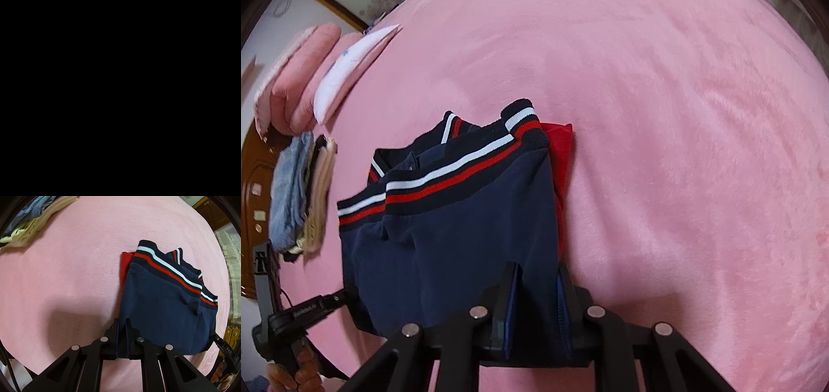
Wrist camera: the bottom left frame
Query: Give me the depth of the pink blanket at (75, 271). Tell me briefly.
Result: I'd say 5.3 in.
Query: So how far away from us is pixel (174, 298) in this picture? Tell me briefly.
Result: I'd say 5.3 in.
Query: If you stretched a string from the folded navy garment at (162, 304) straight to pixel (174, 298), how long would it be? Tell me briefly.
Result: Best guess: 1.2 in.
